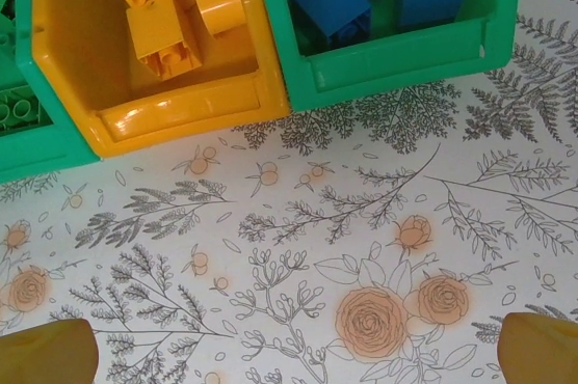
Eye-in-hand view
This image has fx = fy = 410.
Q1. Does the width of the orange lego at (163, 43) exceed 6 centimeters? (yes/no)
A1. No.

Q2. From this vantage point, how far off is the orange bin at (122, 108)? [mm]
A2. 229 millimeters.

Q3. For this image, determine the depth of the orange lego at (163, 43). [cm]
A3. 24.6 centimeters.

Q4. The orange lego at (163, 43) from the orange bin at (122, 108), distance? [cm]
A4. 5.0 centimeters.

